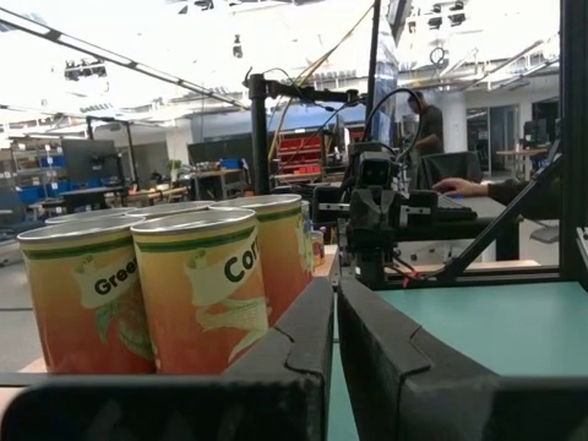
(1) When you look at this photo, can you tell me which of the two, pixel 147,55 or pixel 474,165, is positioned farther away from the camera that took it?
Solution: pixel 147,55
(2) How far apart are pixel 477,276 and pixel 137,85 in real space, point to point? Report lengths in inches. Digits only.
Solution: 208.6
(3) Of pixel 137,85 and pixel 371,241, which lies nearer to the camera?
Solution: pixel 371,241
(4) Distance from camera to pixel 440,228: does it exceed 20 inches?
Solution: Yes
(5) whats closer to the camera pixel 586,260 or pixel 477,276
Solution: pixel 586,260
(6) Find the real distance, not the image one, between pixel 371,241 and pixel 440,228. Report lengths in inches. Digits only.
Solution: 17.4
